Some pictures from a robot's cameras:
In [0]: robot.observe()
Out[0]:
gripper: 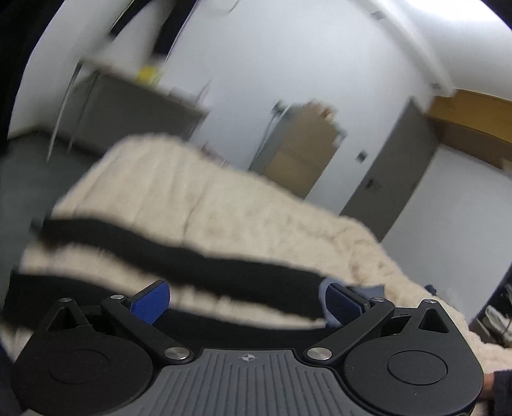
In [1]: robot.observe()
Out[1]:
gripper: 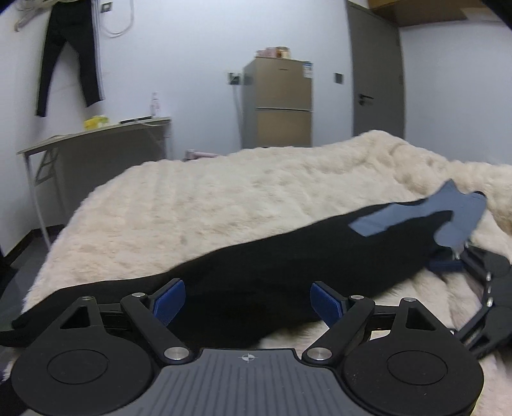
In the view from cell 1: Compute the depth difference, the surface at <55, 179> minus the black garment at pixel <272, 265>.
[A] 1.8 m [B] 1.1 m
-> [B]
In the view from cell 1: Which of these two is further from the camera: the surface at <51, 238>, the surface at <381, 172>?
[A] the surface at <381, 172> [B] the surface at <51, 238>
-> [B]
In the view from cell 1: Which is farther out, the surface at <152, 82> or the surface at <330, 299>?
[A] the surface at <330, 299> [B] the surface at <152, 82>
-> [B]
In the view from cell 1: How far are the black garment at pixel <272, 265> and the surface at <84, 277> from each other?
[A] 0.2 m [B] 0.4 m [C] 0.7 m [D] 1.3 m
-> [A]
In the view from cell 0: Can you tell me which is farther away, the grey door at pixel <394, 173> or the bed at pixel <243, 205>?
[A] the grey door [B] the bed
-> [A]
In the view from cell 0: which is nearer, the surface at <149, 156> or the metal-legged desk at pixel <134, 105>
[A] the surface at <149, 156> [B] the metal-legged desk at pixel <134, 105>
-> [A]
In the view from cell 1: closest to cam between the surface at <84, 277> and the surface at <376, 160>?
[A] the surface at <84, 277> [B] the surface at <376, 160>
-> [A]
